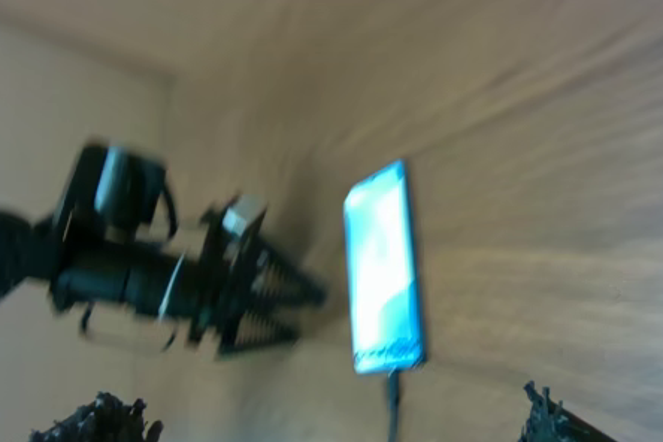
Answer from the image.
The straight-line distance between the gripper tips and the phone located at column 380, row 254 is 0.30 m.
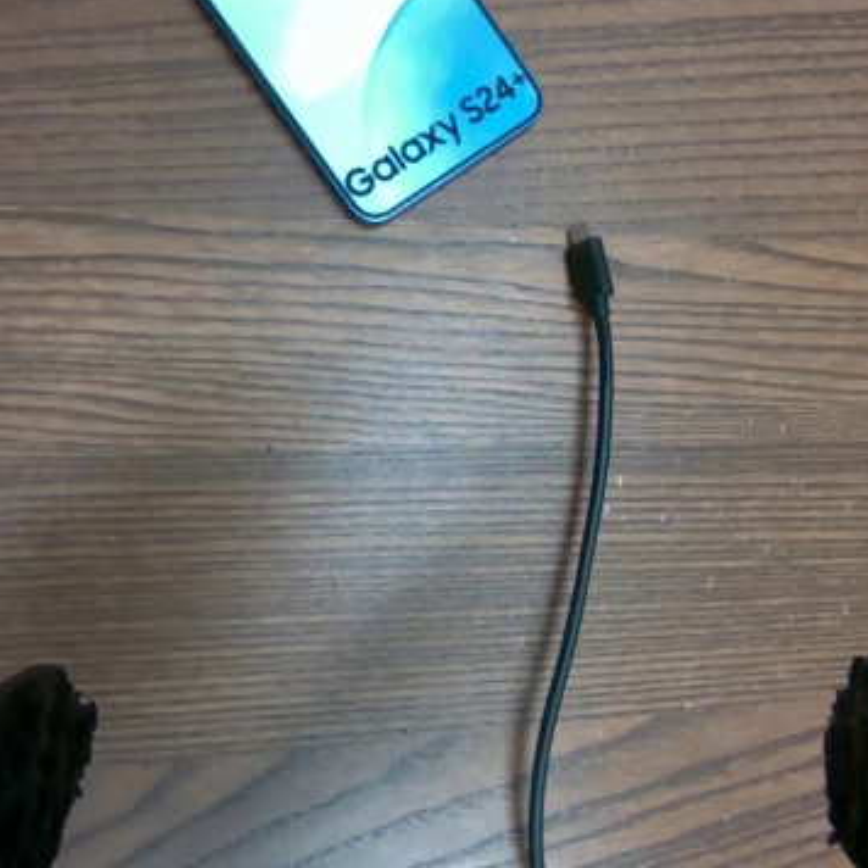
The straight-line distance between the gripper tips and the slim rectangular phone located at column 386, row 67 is 0.22 m.
